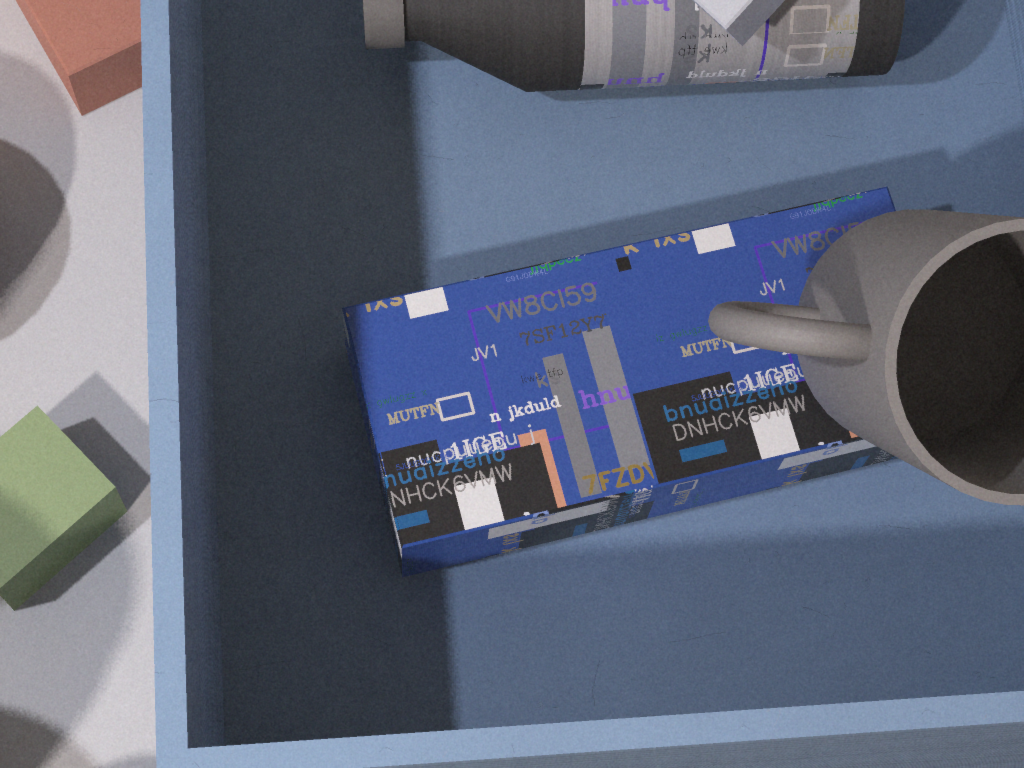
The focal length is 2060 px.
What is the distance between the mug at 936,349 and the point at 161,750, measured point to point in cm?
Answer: 26.8 cm
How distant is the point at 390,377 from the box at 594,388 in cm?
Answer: 6.3 cm
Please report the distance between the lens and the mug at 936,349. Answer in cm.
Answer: 63.5 cm
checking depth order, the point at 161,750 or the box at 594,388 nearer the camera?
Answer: The point at 161,750
